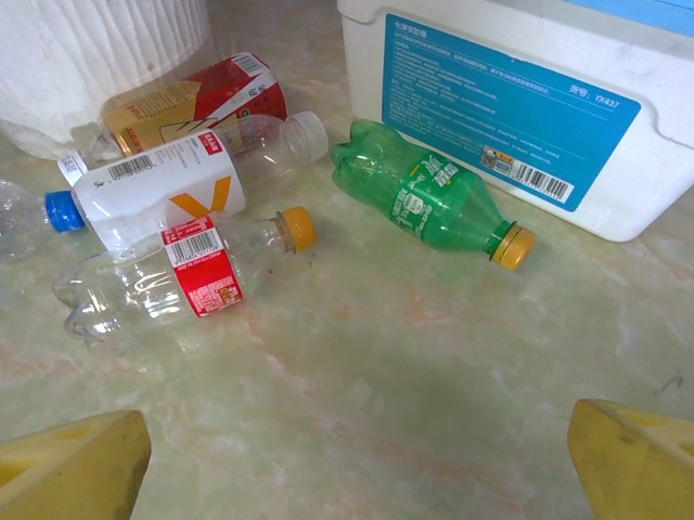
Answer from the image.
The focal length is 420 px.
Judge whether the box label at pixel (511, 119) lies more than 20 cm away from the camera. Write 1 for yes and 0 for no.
1
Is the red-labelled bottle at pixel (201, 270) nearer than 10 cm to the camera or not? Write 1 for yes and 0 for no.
0
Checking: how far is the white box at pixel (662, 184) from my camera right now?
26.8 cm
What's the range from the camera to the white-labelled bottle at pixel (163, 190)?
28.1 cm
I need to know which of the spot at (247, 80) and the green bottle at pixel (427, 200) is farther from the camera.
The spot at (247, 80)
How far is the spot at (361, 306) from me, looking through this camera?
29.9 cm
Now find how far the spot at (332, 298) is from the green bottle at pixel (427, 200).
9.5 cm
